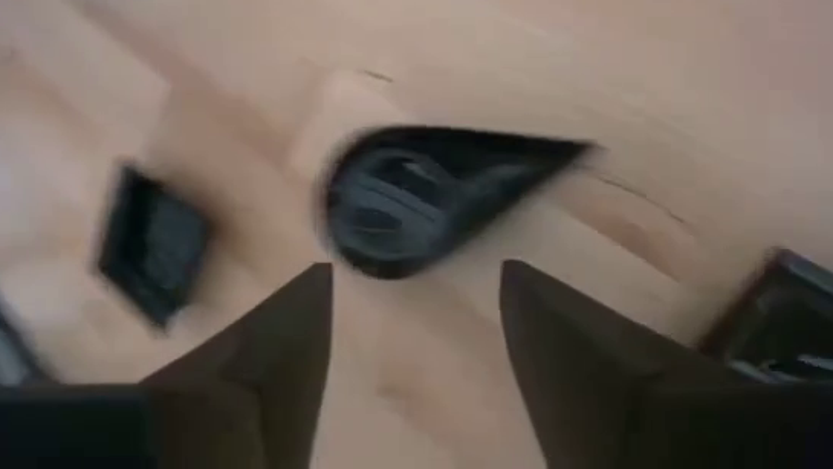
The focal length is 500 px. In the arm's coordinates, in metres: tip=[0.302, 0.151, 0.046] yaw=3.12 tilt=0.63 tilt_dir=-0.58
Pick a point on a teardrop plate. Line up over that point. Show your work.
Teardrop plate: pixel (422, 194)
Where the gripper would land: (499, 250)
Offset right in the image ~ -0.012 m
Offset up in the image ~ 0.019 m
Image right, in the arm's axes = (cos(yaw), sin(yaw)) = (cos(3.12), sin(3.12)) = (-1.000, 0.022)
Image up, in the arm's axes = (-sin(yaw), cos(yaw)) = (-0.022, -1.000)
Move = offset right * image right + offset up * image up = -0.012 * (-1.000, 0.022) + 0.019 * (-0.022, -1.000) = (0.012, -0.019) m
Goal = tip + move = (0.302, 0.151) + (0.012, -0.019) = (0.314, 0.132) m
Length of the move = sqrt(0.012**2 + (-0.019)**2) = 0.022 m
Lined up before moving (within 0.02 m)? 0.022 >= 0.02, so no
